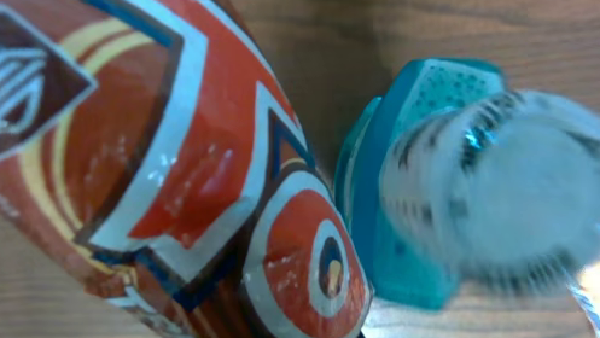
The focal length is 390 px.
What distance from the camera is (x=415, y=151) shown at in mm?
66

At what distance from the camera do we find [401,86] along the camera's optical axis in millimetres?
99

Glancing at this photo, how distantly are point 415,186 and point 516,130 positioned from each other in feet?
0.055

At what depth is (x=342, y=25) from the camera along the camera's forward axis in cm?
22.7

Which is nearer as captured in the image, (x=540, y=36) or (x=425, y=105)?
(x=425, y=105)

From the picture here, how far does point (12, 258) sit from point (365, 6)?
0.847 feet

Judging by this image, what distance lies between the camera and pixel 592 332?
22.8 centimetres

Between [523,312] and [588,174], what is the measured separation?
0.706 feet

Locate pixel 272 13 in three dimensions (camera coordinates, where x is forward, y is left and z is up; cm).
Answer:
(22.7, 1.6, 8.9)

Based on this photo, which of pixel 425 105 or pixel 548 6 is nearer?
pixel 425 105

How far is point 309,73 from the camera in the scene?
0.228 meters

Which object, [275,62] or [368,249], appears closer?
[368,249]

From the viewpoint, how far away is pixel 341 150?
0.219 m

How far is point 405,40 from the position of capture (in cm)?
22.6

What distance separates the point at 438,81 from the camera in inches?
3.72

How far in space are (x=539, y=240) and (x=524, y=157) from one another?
0.012 metres

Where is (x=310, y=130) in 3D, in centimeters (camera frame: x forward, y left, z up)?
(22.9, -0.6, 2.2)

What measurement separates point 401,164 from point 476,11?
0.196 m

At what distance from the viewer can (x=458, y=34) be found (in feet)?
0.741

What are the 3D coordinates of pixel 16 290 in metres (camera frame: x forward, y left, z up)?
(0.234, 0.174, -0.074)

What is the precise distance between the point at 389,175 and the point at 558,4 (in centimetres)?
21.7
